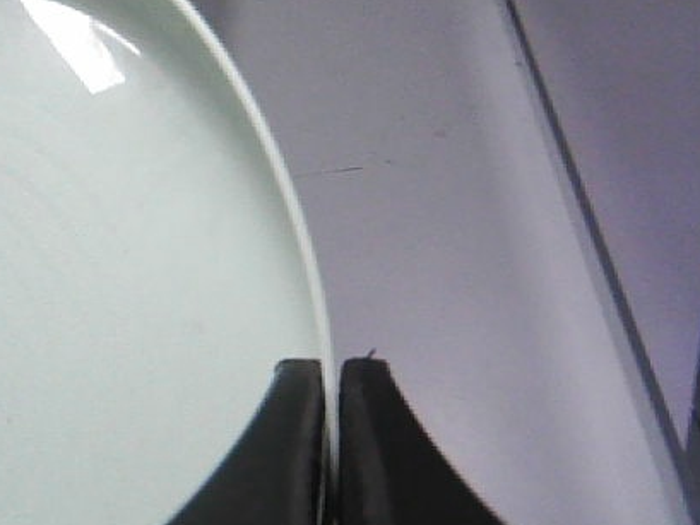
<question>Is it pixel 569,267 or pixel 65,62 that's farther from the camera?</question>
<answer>Measured from the camera, the farther of pixel 569,267 and pixel 65,62 is pixel 569,267.</answer>
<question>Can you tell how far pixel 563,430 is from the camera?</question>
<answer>By my estimate, pixel 563,430 is 1.25 m from the camera.</answer>
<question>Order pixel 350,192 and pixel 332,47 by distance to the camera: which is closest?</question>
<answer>Of pixel 350,192 and pixel 332,47, the camera is closer to pixel 350,192.</answer>
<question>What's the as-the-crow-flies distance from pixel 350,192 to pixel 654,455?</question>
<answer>Pixel 350,192 and pixel 654,455 sit about 0.75 m from each other.</answer>
